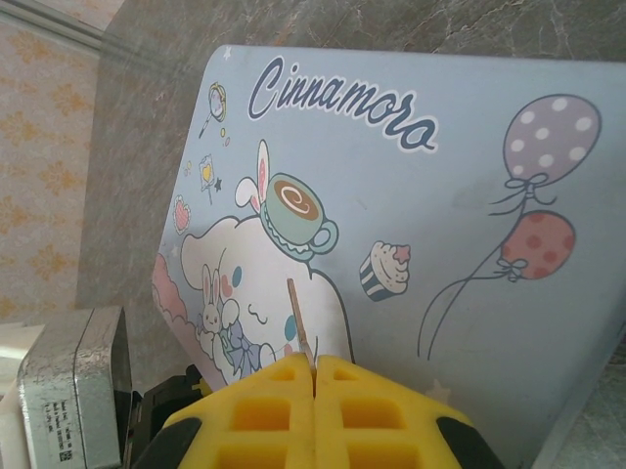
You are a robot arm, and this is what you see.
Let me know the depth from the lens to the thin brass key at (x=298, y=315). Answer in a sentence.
I'd say 123 millimeters.
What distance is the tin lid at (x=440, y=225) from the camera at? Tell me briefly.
Roughly 97 millimeters.
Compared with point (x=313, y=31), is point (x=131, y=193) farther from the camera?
Yes
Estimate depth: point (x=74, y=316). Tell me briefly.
134 millimeters, roughly.
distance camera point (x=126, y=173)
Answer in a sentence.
The depth is 478 millimeters.
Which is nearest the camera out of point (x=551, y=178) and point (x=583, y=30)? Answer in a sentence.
Point (x=551, y=178) is closer to the camera.
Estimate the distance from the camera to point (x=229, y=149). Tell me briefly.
Somewhere near 158 millimeters.
